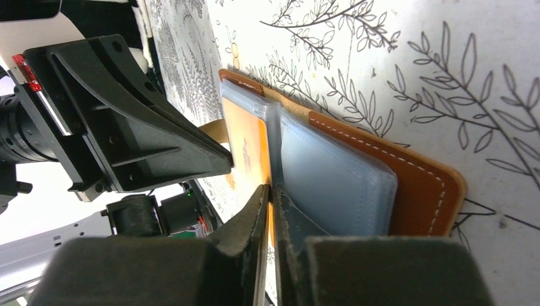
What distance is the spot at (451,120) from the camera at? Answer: 2.5 inches.
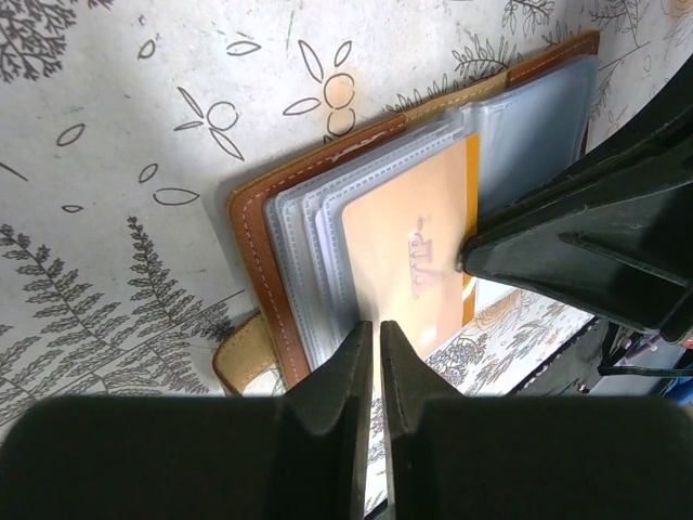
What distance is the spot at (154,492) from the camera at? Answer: 1.2 inches.
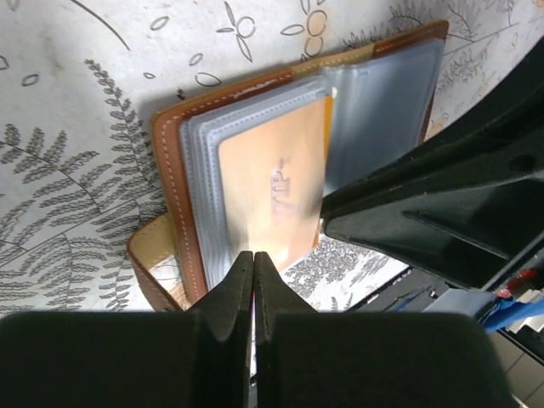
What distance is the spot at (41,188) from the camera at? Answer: 4.1 inches.
